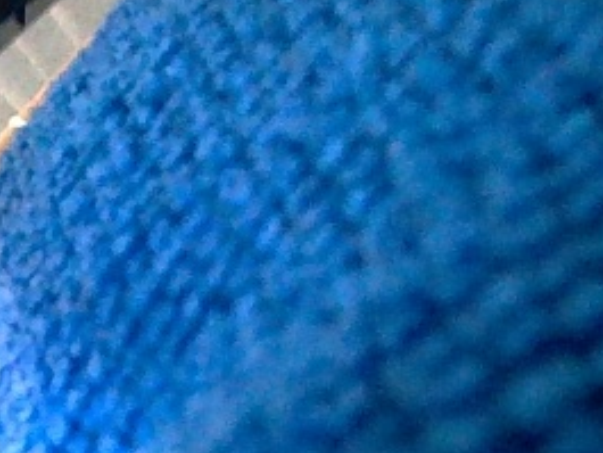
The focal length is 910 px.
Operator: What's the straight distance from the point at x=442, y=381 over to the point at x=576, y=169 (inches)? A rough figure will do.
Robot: 1in.
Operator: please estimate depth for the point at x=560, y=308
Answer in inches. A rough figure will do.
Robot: 3in.
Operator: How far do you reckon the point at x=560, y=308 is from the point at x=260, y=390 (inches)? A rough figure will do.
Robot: 1in.
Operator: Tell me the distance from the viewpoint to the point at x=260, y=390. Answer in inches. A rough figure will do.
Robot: 3in.
